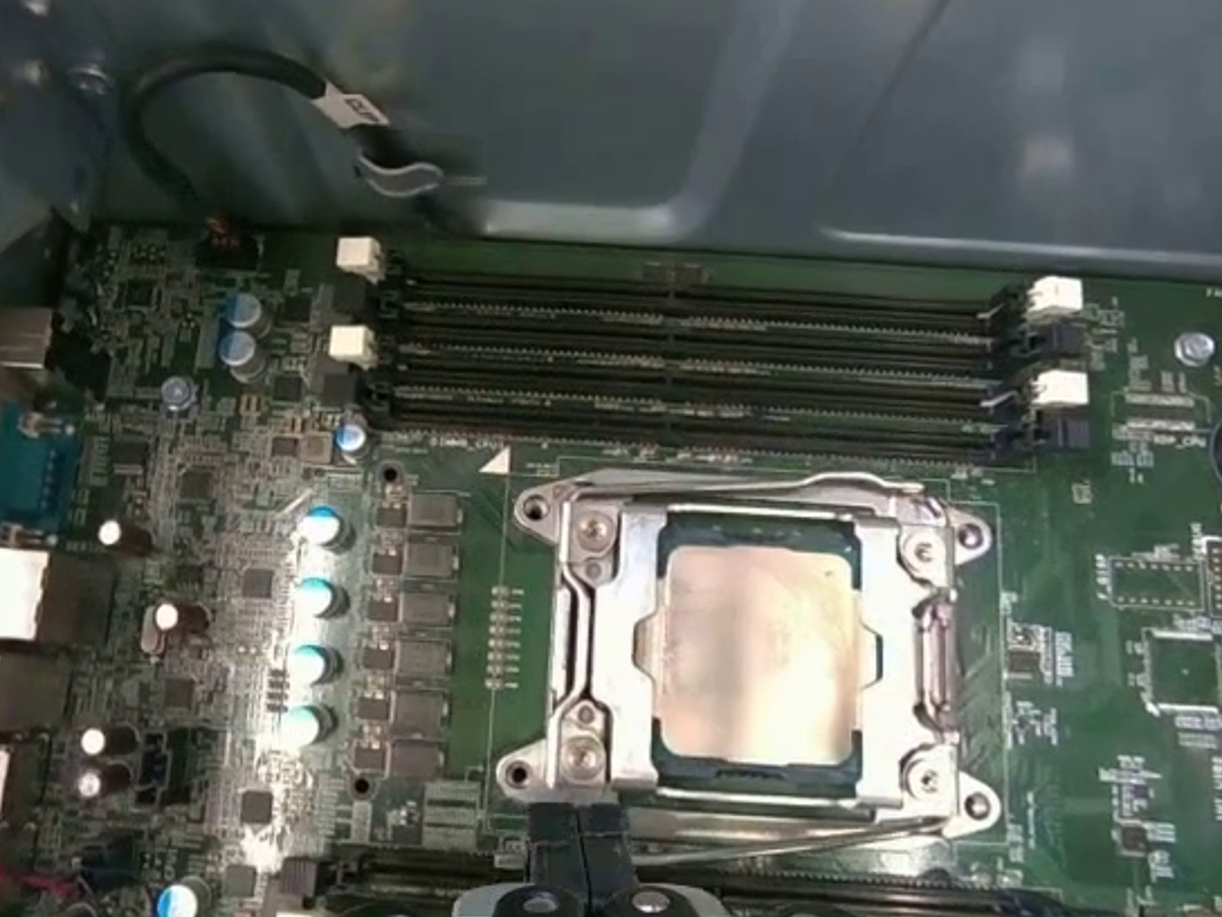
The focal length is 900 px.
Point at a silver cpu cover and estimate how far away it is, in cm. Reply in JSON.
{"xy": [755, 630], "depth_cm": 18.1}
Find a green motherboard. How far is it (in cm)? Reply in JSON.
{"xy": [1099, 623], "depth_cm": 18.8}
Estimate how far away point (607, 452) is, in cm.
19.6
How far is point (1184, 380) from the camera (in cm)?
19.8
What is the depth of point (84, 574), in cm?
18.0
